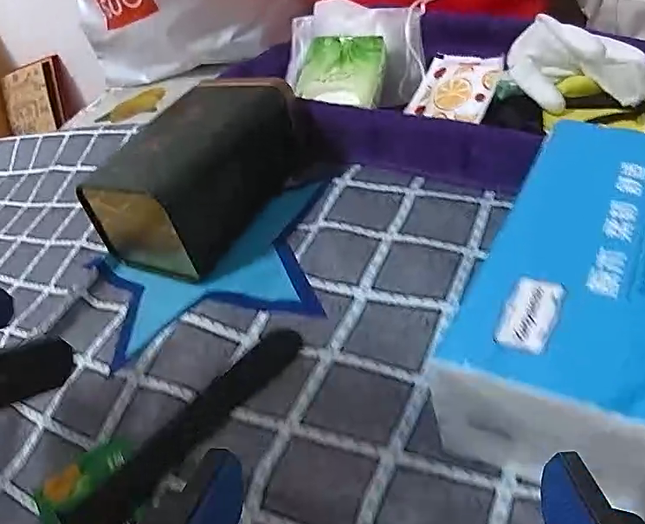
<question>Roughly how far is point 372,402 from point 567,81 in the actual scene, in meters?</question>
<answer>0.251 meters</answer>
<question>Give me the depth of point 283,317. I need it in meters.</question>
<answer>0.250 meters</answer>
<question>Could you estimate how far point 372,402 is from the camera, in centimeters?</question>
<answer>20.4 centimeters</answer>
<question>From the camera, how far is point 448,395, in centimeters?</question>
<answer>15.5 centimeters</answer>
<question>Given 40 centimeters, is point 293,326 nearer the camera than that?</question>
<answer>yes</answer>
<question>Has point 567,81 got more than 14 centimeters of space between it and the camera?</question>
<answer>yes</answer>
